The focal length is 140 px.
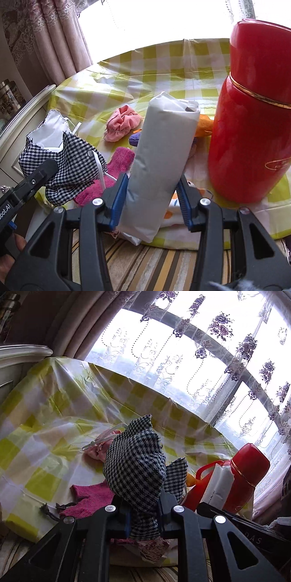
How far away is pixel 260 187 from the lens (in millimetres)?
116

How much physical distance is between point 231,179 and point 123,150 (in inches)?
7.34

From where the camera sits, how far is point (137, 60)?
501 mm

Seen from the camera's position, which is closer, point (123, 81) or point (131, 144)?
point (131, 144)

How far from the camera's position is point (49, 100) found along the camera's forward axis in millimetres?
376

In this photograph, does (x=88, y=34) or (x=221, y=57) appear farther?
(x=88, y=34)

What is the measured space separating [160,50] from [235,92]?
494mm

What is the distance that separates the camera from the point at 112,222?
6.9 centimetres

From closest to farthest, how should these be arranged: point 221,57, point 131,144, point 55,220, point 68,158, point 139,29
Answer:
1. point 55,220
2. point 68,158
3. point 131,144
4. point 221,57
5. point 139,29

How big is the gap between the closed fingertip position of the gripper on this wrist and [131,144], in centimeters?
14.6

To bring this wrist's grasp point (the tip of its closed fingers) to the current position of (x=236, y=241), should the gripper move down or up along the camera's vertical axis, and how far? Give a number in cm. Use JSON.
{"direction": "down", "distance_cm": 2.5}

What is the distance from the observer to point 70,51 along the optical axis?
0.40 m

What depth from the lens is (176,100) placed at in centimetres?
9.6

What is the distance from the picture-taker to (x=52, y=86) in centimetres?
39.4

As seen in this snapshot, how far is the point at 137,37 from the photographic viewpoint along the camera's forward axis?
0.49 m

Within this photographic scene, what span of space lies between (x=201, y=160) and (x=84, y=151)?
0.656 feet

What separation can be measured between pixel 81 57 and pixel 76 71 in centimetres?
6.8

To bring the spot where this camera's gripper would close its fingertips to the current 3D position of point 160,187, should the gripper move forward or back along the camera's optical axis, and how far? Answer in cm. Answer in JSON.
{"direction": "back", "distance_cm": 3.0}

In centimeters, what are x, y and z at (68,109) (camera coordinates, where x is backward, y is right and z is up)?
(-40.2, -26.1, 11.7)

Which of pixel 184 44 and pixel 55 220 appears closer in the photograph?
pixel 55 220

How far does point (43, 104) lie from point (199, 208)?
0.55 meters

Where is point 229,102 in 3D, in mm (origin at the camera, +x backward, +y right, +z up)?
(-108, 80, 40)

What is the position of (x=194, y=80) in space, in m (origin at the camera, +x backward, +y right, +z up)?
(-0.442, 0.180, 0.235)

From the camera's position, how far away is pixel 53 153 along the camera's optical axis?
13.6 cm

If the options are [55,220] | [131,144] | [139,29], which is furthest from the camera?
[139,29]

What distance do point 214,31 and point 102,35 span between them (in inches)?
20.21

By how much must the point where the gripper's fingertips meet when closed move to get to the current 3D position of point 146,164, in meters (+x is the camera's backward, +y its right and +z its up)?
(0.032, -0.007, 0.017)
